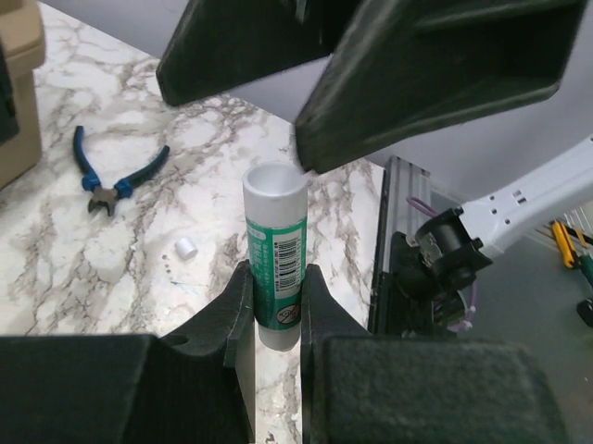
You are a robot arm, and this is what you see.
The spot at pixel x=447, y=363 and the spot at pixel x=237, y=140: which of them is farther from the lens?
spot at pixel x=237, y=140
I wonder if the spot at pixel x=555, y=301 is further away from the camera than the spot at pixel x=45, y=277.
yes
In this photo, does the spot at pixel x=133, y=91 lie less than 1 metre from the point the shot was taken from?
yes
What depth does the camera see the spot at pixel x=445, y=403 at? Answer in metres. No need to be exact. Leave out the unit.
0.03
